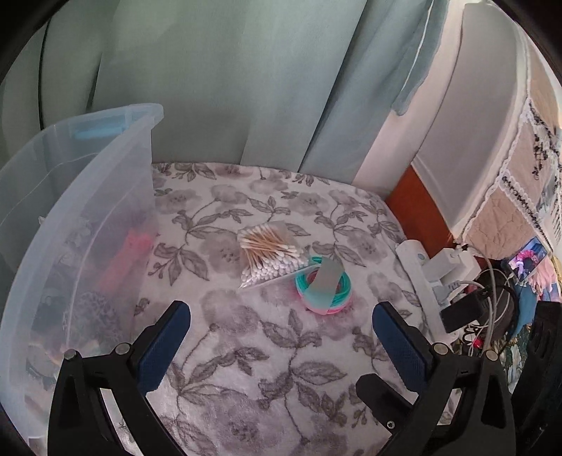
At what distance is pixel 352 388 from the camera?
0.587 ft

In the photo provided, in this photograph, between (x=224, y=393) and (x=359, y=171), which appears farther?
(x=359, y=171)

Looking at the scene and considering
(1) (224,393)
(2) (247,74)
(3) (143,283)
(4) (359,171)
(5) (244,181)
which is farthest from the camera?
(4) (359,171)

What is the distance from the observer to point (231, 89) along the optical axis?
0.806 ft

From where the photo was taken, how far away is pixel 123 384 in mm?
44

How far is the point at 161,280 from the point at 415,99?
0.511 metres

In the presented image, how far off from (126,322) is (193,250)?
0.395ft

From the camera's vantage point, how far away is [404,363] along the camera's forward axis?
0.220 feet

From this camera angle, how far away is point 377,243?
1.091ft

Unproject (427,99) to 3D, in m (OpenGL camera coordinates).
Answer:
(0.282, 0.272, -0.275)

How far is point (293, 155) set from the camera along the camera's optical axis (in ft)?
1.169

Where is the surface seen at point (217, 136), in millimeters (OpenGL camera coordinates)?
(-102, 172, -314)

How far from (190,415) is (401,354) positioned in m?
0.181

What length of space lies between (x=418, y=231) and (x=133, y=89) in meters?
0.521

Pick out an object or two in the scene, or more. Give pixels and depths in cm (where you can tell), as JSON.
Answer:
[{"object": "floral cloth", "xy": [267, 354], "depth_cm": 19.1}, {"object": "cotton swab packet", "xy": [269, 257], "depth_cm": 22.8}, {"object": "container", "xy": [81, 224]}]

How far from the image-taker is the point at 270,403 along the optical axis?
159 mm

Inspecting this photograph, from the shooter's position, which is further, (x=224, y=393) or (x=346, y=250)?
(x=346, y=250)

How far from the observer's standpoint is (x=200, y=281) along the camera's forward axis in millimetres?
227
